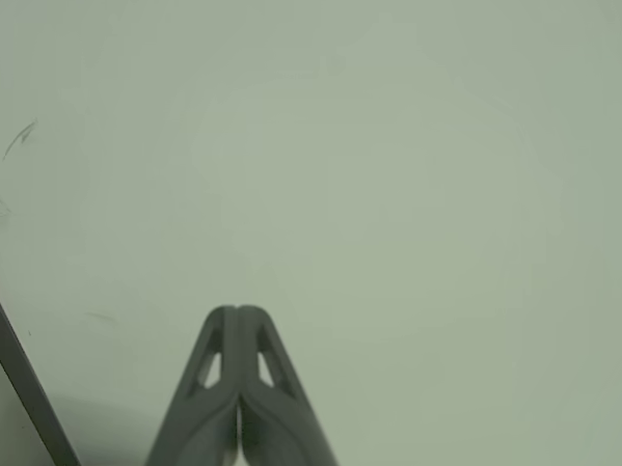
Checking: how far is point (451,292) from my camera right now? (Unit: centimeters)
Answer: 55.5 cm from the camera.
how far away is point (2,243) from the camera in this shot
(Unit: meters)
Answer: Looks like 0.565 m.
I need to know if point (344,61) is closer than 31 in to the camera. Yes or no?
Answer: Yes.
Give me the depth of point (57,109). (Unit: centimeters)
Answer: The depth is 49.7 cm.
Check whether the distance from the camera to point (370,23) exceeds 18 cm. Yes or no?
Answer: Yes.
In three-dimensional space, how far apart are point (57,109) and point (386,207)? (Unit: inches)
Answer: ~13.8 in
